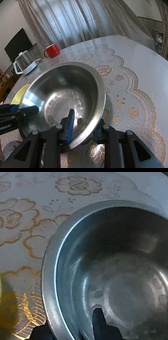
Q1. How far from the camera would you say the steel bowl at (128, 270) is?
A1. About 17.7 cm.

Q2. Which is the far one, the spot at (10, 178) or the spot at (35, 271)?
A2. The spot at (10, 178).

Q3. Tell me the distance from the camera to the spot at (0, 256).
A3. About 18.9 cm.

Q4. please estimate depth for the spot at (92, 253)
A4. About 16.3 cm.

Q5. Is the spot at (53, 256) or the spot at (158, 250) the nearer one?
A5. The spot at (53, 256).

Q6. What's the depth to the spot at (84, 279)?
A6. About 15.7 cm.

